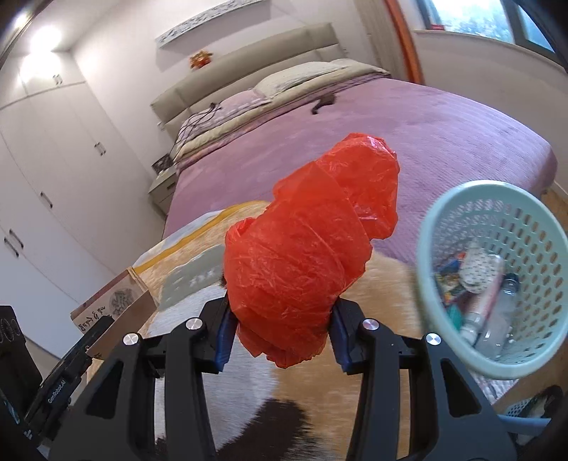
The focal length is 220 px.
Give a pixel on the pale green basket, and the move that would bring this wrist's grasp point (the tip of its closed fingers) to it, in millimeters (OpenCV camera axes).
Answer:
(440, 227), offset (206, -40, 106)

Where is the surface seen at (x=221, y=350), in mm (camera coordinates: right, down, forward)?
(-23, 43, 68)

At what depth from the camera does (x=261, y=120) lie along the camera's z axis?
1.298 m

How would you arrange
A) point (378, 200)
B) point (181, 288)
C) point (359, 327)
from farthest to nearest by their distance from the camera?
point (181, 288) → point (378, 200) → point (359, 327)

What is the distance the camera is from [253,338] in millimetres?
92

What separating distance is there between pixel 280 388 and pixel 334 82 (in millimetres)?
1682

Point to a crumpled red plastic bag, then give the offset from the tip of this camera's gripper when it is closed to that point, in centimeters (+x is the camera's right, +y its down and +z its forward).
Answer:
(305, 248), offset (0.7, -3.0, -4.8)

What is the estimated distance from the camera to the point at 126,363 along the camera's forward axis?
4.9 centimetres

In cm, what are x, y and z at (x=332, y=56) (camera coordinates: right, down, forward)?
(46.0, -166.6, 156.4)

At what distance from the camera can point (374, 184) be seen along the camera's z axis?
3.59 inches

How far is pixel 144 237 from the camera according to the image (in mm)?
1580

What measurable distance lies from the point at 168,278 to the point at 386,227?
1.075 ft

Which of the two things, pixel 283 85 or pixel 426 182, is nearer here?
pixel 426 182

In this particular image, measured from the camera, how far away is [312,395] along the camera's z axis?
5.72 inches

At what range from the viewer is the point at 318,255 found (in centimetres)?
8.1

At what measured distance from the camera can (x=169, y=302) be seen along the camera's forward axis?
0.921 feet

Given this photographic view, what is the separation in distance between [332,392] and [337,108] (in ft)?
4.059

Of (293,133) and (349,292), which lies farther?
(293,133)

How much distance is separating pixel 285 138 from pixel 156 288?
35.41 inches
